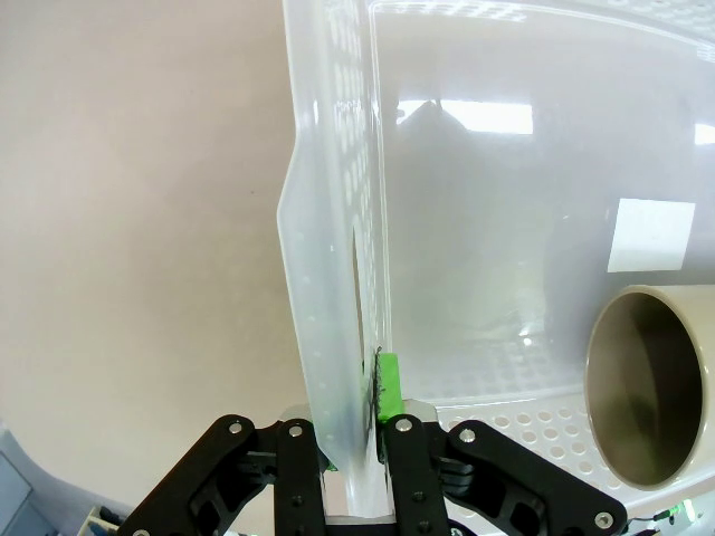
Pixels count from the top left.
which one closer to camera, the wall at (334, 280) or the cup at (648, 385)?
the wall
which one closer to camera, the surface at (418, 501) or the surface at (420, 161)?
the surface at (418, 501)
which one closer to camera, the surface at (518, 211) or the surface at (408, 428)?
the surface at (408, 428)
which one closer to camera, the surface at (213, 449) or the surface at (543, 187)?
the surface at (213, 449)
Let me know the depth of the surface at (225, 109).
15.7 centimeters
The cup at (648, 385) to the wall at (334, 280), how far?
18.5 centimeters
